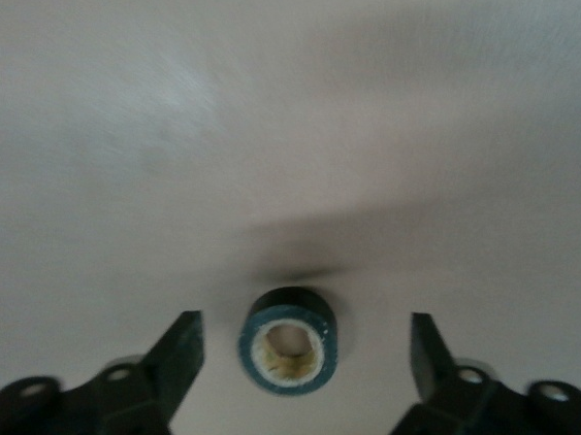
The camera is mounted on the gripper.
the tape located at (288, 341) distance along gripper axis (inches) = 1.7
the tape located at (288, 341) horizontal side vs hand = left
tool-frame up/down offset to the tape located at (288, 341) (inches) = down 0.8
